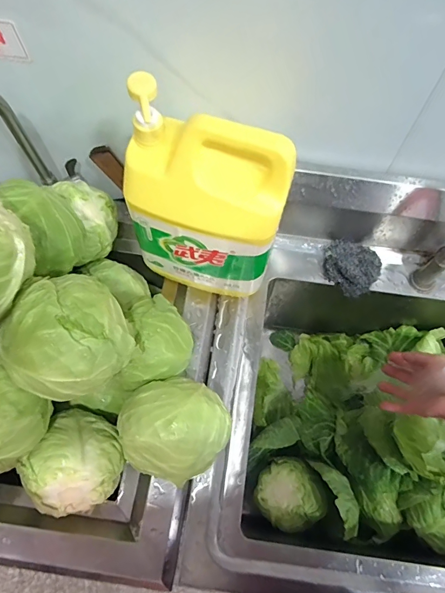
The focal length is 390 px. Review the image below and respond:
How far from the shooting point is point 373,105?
549 mm

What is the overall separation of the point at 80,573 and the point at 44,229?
1.472 ft

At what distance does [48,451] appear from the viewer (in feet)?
1.524

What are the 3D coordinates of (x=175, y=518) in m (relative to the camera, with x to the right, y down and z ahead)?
(-0.065, 0.312, 0.517)

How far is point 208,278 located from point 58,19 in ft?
1.150

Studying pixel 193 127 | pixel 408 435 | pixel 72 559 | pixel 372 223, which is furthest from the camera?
pixel 372 223

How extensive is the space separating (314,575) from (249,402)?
252 mm

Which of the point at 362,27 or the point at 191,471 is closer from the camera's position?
the point at 191,471

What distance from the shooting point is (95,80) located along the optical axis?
0.546 meters

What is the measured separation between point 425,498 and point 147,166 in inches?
26.36

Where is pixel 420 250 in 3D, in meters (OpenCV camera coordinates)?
(0.351, -0.077, 0.700)

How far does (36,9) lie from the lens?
485 mm

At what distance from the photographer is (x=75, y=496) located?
47.9cm

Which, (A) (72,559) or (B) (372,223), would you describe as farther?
(B) (372,223)

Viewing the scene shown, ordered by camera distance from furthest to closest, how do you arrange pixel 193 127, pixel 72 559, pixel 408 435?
pixel 408 435 > pixel 72 559 > pixel 193 127

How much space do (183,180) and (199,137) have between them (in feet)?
0.158

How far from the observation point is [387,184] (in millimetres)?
597

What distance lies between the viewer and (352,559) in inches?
19.48

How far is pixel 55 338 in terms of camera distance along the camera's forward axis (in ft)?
1.243

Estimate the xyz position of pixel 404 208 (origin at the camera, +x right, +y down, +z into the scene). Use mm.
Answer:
(283, -133, 622)

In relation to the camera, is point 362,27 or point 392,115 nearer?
point 362,27

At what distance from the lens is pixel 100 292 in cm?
43.3

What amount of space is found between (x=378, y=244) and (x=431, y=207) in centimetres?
10.4
